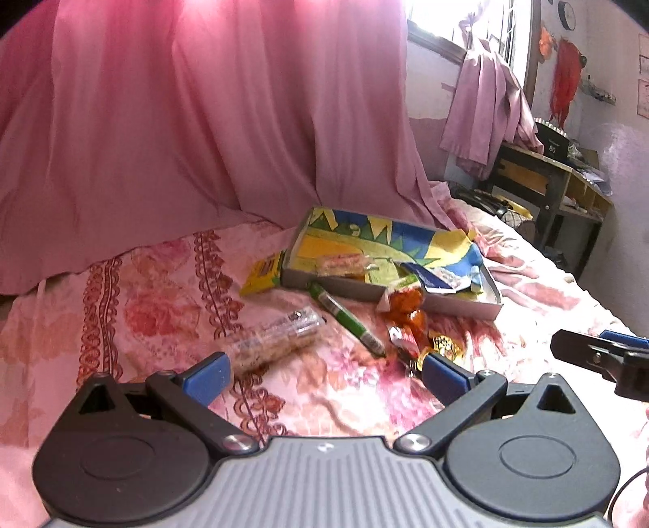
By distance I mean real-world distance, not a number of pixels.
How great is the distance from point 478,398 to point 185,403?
86 mm

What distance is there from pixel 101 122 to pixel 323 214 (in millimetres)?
498

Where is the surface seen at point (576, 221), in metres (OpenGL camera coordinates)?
(1.657, 0.399, -1.445)

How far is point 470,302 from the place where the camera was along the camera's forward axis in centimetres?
40.9

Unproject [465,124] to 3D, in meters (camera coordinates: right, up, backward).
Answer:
(0.463, 0.526, -0.826)

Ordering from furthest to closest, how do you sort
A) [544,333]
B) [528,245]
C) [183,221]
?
[528,245] → [183,221] → [544,333]

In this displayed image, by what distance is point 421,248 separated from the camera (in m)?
0.590

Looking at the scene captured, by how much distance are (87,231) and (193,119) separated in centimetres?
28.8

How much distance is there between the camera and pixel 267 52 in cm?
49.5

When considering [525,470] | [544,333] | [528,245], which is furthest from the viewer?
[528,245]

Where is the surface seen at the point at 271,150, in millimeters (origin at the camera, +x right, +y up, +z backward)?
(-119, 288, -607)

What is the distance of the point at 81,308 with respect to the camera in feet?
0.973

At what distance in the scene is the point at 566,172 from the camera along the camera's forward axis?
27.32 inches

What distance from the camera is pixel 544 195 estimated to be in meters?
0.787

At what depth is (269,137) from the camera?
1.935 ft

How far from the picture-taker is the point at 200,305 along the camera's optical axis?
361mm

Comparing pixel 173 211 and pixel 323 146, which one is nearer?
pixel 173 211

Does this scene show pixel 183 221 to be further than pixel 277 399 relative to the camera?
Yes

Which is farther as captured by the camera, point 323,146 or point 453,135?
point 453,135

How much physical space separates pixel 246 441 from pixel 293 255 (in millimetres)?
438

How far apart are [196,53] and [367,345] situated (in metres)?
0.550

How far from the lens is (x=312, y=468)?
0.172 feet

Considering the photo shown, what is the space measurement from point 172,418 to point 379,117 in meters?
0.758
